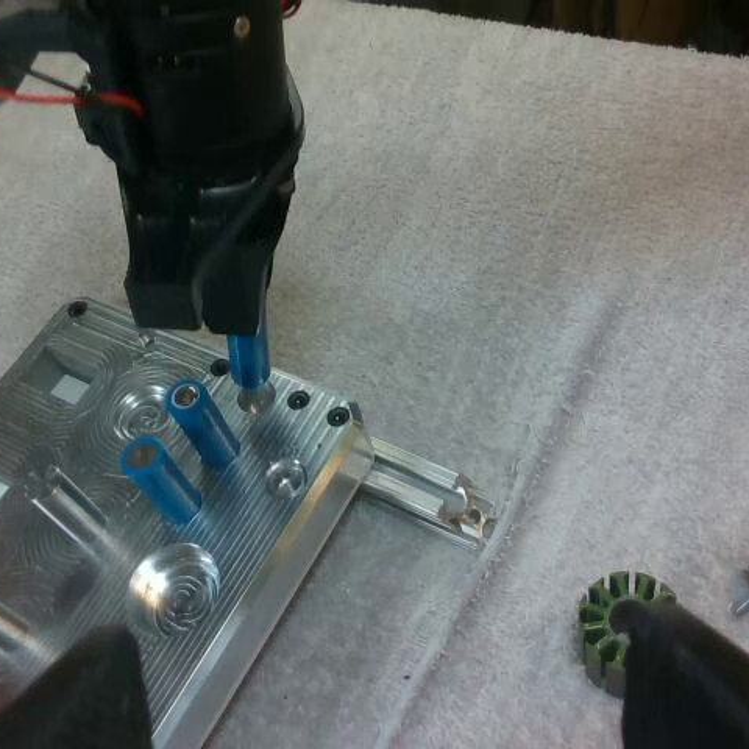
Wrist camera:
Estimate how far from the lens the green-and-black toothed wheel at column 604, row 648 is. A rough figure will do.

approx. 37cm

